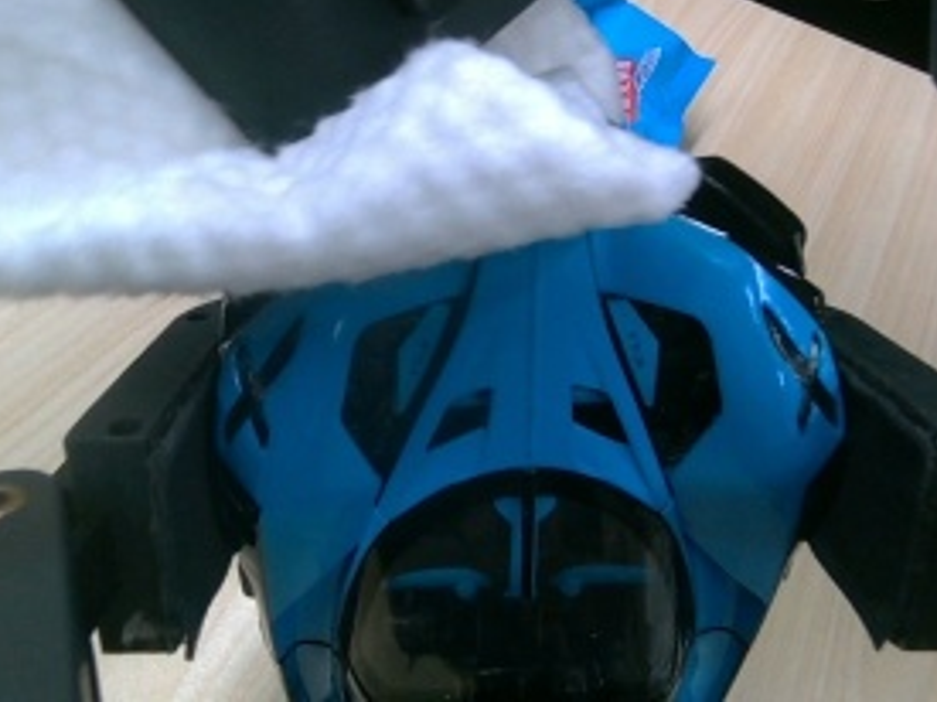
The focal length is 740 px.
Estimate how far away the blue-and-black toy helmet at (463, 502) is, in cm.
7.6
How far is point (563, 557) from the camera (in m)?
0.072
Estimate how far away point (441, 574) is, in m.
0.073
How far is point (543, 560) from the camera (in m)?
0.072
